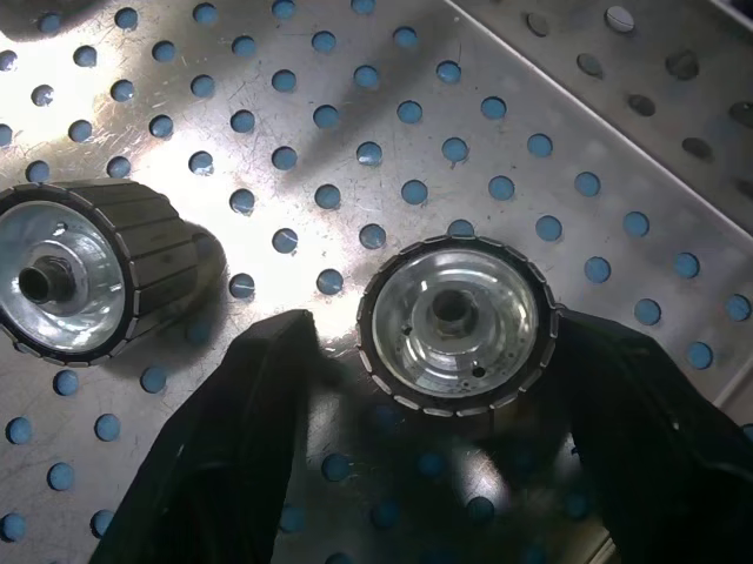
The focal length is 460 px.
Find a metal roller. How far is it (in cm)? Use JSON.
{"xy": [98, 264], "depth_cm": 8.4}
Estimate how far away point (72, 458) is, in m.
0.107
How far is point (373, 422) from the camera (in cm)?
10.4
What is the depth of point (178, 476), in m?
0.060
